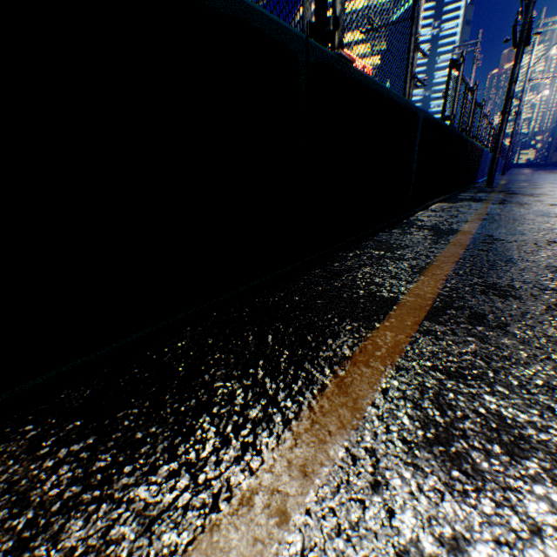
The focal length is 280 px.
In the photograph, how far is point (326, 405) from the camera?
2.58 feet

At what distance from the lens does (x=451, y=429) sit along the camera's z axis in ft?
2.30

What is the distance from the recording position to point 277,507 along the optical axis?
55 centimetres

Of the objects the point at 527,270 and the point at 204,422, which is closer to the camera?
the point at 204,422

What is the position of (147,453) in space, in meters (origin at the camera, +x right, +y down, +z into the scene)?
(-0.31, 0.42, 0.66)

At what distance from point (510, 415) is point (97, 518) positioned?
99cm

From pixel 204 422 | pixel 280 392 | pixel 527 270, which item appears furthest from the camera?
pixel 527 270

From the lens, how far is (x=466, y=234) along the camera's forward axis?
2.75 m

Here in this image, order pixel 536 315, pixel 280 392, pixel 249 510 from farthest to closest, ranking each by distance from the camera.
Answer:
pixel 536 315 > pixel 280 392 > pixel 249 510

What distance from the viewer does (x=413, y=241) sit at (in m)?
2.54

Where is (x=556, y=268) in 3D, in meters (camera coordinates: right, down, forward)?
(1.77, -0.06, 1.78)

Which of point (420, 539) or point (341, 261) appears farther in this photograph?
point (341, 261)

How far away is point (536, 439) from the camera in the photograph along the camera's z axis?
26.3 inches

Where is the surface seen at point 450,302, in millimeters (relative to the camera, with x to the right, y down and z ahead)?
(843, 117, 1366)

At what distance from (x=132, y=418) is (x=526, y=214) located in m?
4.99

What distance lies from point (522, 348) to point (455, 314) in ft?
0.90

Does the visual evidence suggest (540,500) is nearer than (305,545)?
No

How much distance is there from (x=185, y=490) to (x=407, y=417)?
56 cm

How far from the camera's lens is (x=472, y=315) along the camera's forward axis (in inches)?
48.8

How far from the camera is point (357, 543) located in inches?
19.4

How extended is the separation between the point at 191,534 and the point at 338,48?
261 cm

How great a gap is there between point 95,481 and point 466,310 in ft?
4.81

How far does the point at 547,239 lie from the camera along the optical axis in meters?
2.47
